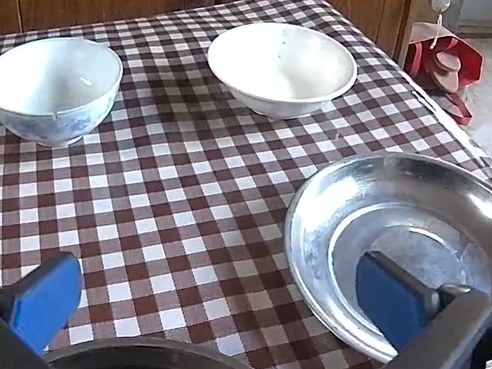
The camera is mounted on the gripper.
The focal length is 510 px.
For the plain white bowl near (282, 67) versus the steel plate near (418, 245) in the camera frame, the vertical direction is up.
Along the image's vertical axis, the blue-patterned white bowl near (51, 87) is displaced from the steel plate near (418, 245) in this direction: up.
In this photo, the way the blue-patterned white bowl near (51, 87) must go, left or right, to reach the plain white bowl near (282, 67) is right.
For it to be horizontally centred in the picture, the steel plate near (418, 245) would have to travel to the left.
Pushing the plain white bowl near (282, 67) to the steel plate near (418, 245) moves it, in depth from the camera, closer
